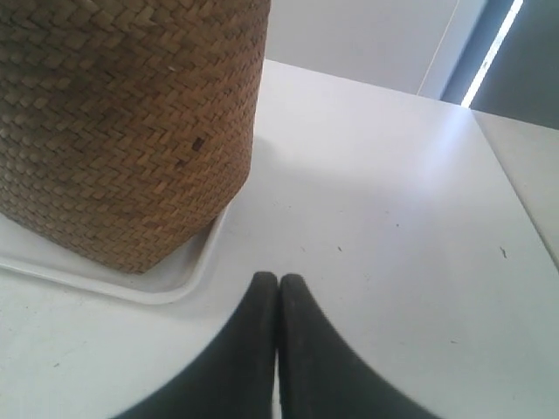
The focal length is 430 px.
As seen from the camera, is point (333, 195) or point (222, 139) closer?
point (222, 139)

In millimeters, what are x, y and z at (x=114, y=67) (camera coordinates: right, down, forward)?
(-76, -58, 203)

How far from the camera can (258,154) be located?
47.2cm

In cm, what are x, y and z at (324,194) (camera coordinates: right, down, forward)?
(4.7, 0.2, 43.6)

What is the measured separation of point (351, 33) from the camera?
99.0 centimetres

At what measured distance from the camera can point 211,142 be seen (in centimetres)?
27.3

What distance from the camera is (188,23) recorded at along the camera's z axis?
20.5 cm

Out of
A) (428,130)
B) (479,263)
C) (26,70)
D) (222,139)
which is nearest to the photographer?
(26,70)

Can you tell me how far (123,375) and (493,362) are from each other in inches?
9.88

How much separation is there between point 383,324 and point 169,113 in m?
0.21

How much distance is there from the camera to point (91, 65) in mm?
199

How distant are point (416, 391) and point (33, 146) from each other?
0.27m

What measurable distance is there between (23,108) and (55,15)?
0.184ft

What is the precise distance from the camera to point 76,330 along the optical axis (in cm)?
26.9

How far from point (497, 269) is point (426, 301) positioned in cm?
9.7

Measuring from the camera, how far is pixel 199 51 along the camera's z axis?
0.22 metres

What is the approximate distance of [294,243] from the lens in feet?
1.22

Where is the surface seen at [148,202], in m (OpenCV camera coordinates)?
(-0.079, 0.006, 0.262)

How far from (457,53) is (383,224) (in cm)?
79.2

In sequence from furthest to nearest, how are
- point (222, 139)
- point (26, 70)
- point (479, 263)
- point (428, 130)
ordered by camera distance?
point (428, 130), point (479, 263), point (222, 139), point (26, 70)

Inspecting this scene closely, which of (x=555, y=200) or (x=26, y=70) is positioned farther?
(x=555, y=200)

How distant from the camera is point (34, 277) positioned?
0.963 feet
